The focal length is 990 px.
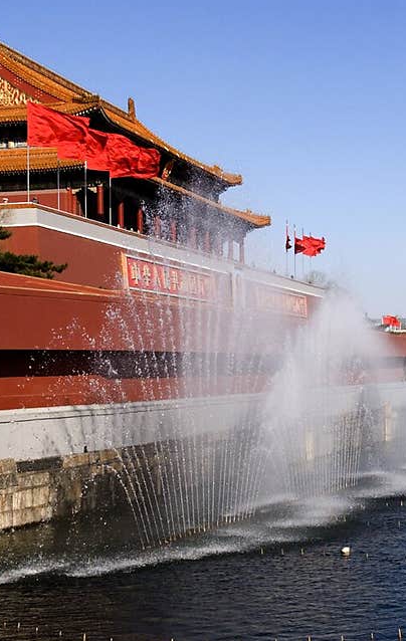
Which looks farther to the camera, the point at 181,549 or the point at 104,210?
the point at 104,210

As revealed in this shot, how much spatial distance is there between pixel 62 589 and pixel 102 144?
2402 cm

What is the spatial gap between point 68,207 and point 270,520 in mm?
20281

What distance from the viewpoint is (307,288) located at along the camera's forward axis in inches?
2207

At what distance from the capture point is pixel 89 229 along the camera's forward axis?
38.8 metres

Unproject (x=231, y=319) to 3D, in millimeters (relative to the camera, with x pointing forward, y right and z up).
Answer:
(43594, 1269, 0)

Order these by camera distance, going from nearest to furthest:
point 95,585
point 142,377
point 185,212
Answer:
point 95,585 < point 142,377 < point 185,212

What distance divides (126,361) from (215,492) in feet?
17.0

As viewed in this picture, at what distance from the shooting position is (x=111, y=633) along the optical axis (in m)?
16.1

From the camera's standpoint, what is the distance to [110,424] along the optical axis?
100 ft

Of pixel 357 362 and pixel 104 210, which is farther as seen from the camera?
pixel 357 362

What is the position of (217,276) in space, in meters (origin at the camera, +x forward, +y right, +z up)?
(46.34, 0.69, 2.01)

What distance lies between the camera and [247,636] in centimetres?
1559

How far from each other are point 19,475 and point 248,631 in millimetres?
11706

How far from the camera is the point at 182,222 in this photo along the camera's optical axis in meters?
52.6

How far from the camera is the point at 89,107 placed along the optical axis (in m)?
40.8

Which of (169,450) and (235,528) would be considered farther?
(169,450)

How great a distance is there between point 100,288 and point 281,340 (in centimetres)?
1062

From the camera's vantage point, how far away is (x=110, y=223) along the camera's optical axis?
42.0 m

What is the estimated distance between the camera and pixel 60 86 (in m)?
44.9

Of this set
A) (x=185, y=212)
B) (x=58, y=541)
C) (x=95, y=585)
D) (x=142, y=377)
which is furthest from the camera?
(x=185, y=212)

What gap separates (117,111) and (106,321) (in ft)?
64.5

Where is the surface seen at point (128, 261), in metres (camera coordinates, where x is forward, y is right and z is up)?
(39.36, -2.95, 2.29)
